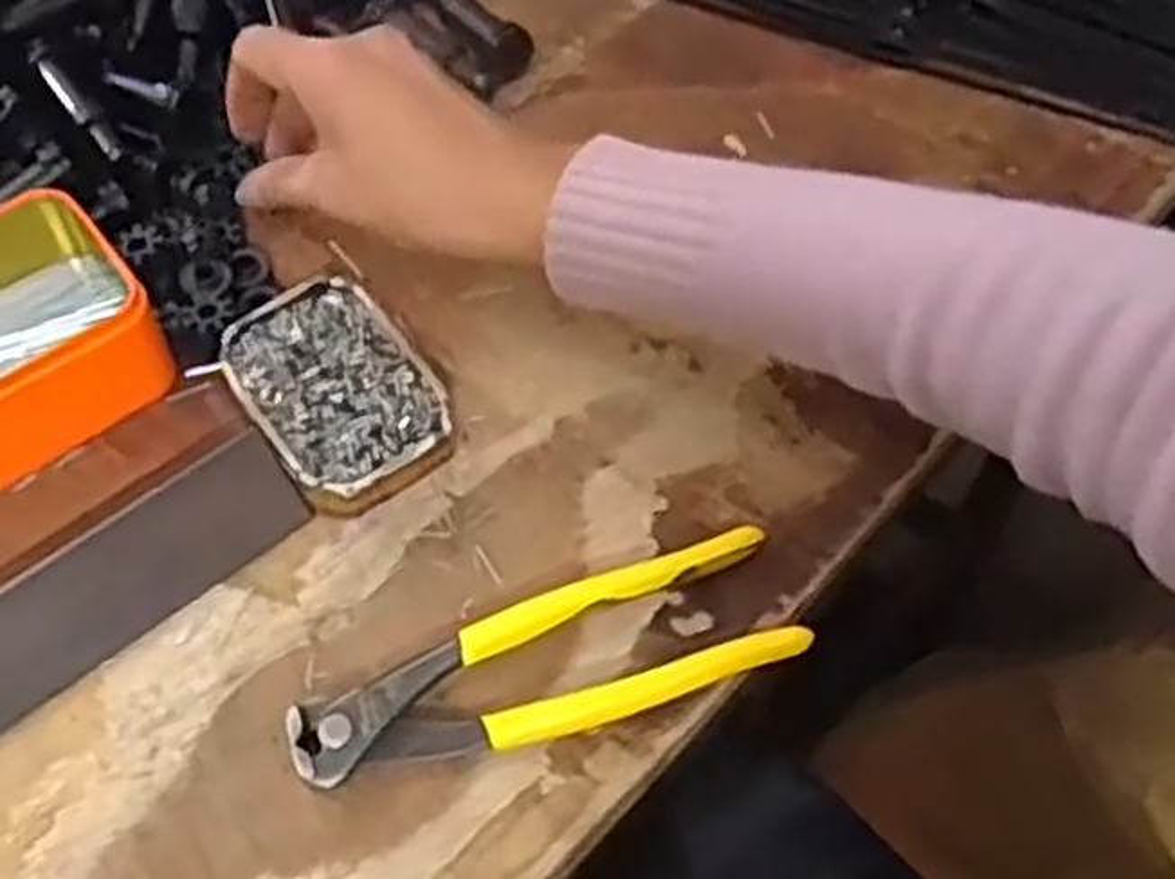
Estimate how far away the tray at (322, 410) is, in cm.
45.1
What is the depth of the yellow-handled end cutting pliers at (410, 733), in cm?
40.2
